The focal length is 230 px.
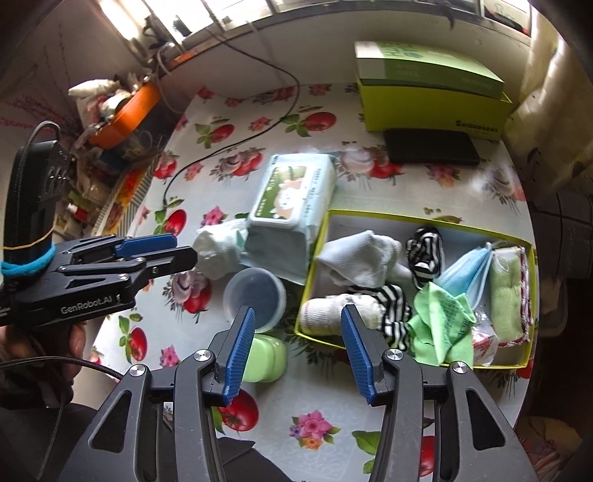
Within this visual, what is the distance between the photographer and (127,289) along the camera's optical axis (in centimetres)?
10.0

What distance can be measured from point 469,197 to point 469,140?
0.123 meters

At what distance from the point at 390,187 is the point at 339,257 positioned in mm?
150

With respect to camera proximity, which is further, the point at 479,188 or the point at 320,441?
the point at 479,188

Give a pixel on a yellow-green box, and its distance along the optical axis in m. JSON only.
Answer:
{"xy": [433, 99], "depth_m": 0.248}

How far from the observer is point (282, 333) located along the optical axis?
0.269 metres

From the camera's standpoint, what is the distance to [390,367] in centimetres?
7.3

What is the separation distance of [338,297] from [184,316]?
25.3cm

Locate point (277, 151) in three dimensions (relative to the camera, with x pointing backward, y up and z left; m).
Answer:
(-0.394, 0.186, 0.034)

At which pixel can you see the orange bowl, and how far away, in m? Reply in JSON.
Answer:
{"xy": [125, 115], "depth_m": 0.404}

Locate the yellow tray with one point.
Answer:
(519,365)

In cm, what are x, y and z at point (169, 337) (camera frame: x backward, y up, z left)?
(-32.1, -14.3, 21.1)

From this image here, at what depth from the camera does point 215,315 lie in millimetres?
307

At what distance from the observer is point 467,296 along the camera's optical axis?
0.183 meters

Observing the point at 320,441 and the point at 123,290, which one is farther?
the point at 320,441

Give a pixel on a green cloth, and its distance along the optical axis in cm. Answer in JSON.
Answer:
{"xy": [440, 326], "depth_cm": 17.1}

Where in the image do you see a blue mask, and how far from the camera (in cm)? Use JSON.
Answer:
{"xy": [467, 270], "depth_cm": 19.4}

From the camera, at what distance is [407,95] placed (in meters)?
0.258

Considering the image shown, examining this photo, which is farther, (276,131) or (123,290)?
(276,131)

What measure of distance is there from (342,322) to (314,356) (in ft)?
0.512

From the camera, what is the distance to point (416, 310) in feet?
0.698

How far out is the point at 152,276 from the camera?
5.25 inches
